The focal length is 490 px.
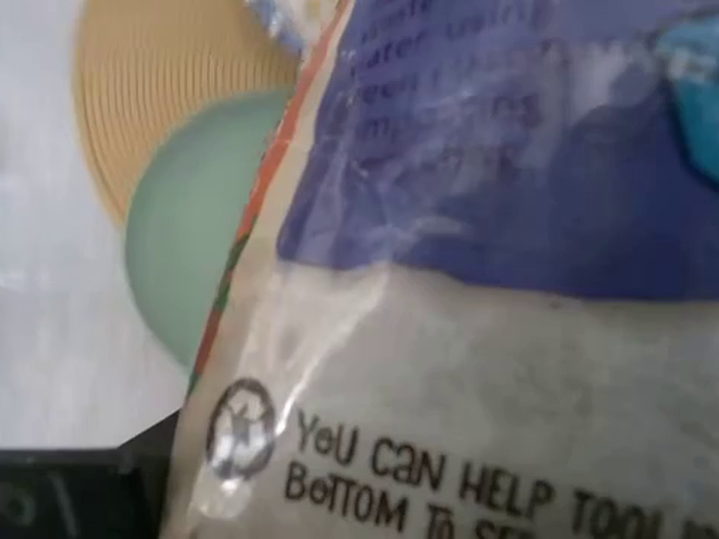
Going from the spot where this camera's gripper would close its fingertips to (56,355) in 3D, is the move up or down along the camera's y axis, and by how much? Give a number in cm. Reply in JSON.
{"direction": "down", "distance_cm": 4.0}

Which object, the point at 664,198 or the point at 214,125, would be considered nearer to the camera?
the point at 664,198

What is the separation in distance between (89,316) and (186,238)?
0.311 ft

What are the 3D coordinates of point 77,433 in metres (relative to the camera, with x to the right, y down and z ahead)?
(-0.197, 0.115, 0.324)

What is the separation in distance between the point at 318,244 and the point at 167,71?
12.21 inches

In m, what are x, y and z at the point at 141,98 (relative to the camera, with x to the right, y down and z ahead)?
(-0.146, -0.114, 0.315)

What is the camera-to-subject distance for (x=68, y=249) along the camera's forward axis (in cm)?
32.1

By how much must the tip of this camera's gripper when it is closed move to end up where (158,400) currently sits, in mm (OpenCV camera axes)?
(-142, 71, 216)

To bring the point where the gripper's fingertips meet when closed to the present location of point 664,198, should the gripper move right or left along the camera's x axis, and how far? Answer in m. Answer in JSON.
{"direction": "right", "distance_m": 0.032}

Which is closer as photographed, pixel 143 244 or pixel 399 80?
pixel 399 80

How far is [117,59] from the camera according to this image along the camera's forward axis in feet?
1.033

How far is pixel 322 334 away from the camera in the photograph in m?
0.057

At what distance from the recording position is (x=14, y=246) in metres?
0.319

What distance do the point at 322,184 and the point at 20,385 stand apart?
14.09 inches

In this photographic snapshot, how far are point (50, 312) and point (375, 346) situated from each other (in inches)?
13.52

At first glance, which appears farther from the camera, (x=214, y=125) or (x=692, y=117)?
(x=214, y=125)

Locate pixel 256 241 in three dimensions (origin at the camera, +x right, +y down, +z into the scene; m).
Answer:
(-0.015, -0.004, 0.069)

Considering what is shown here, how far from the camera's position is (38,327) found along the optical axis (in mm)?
321

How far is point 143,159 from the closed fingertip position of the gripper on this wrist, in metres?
0.268

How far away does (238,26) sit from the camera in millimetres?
318

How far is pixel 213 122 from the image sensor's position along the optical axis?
0.969ft

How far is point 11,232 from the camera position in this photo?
1.045ft

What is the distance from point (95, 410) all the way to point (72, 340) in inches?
2.02

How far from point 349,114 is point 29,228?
1.108ft

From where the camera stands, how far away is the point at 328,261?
0.200ft
